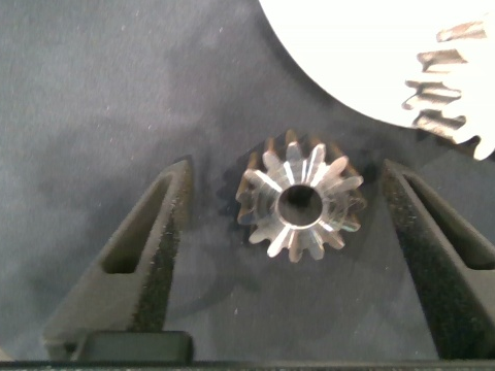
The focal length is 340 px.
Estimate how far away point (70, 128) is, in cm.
13.1
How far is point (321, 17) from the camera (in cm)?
10.7
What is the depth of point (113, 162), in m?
0.134
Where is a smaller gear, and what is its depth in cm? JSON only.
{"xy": [303, 216], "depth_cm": 11.7}
